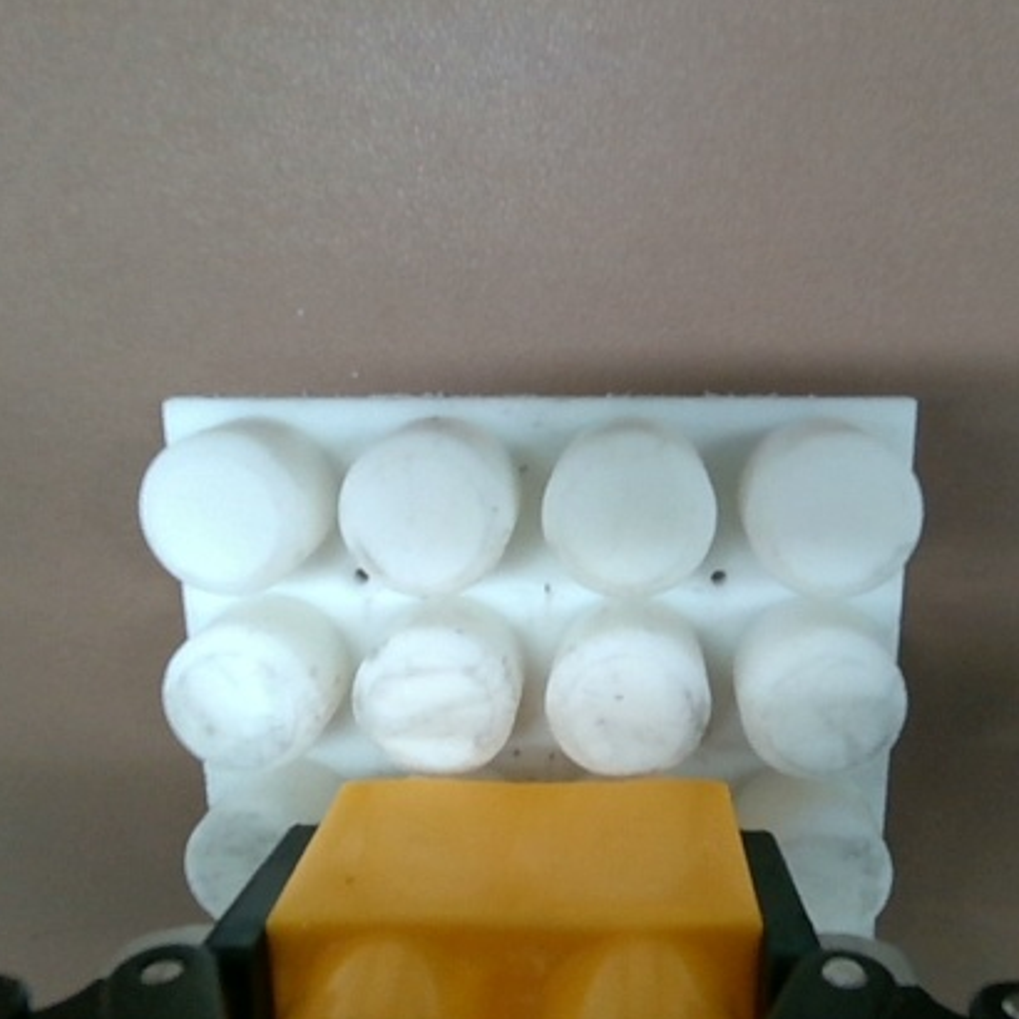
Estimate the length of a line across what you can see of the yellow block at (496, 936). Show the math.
Physical size ~ 6.3 cm
Edge pixels: (267, 936), (766, 936)
Size in pixels = 766 - 267 = 499 px
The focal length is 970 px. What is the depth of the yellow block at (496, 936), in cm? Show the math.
Depth = focal length * physical size / size in pixels = 970 * 6.3 / 499 = 12.2 cm
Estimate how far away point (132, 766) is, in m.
0.189
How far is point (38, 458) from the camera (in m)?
0.173
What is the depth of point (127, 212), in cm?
16.1
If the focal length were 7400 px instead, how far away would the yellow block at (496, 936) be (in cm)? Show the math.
Depth = focal length * physical size / size in pixels = 7400 * 6.3 / 499 = 93.4 cm
